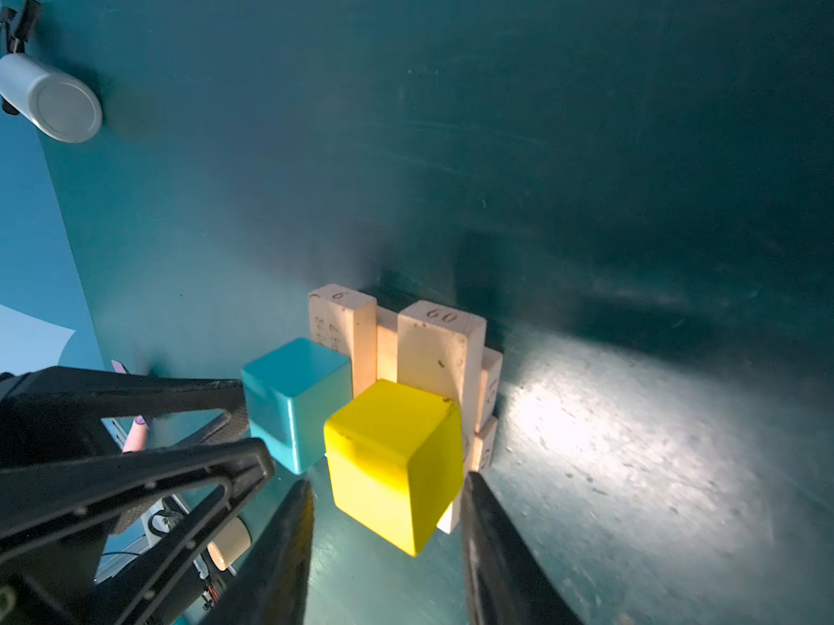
Distance from the end of the fingers to the tan cylinder, please.
[A] 0.034 metres
[B] 0.325 metres
[C] 0.153 metres
[D] 0.072 metres
=> [B] 0.325 metres
What's the approach distance from the fingertips to the teal cube located at (x=298, y=383)?
[A] 0.070 metres
[B] 0.016 metres
[C] 0.033 metres
[D] 0.007 metres
=> [C] 0.033 metres
Quick sanity check: is the yellow cube located at (x=393, y=436) closer than 0.032 metres to the end effector tips?
[A] Yes
[B] No
=> [A] Yes
What's the gripper-frame vertical offset between the gripper's line and the teal cube located at (x=298, y=383)? Use meters.
=> up: 0.007 metres
Should the hand be moved left or right to match up with the teal cube located at (x=298, y=383)?
[A] left
[B] right
=> [A] left
